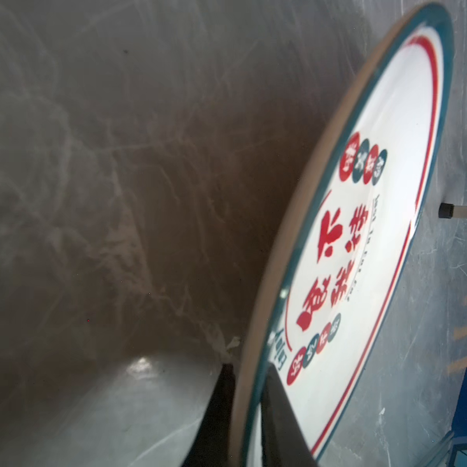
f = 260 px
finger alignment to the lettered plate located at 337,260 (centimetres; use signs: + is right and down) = (4.6, -1.2)
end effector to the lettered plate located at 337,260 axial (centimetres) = 5.5
